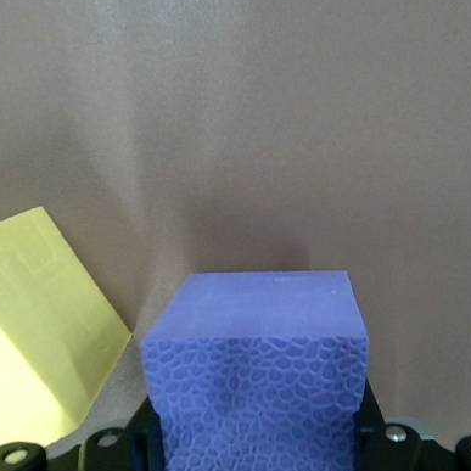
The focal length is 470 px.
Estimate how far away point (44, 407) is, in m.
0.130
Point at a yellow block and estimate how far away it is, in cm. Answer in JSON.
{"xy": [15, 338], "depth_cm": 12.8}
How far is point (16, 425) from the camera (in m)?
0.131
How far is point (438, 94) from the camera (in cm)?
17.6
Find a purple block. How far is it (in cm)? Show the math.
Location: (256, 357)
Endpoints: (149, 390), (363, 390)
Size in the image = 363 - 149 = 214 px
True size ≈ 5.6 cm
Distance from the camera = focal length * true size / size in the image = 470 * 5.6 / 214 = 12.3 cm
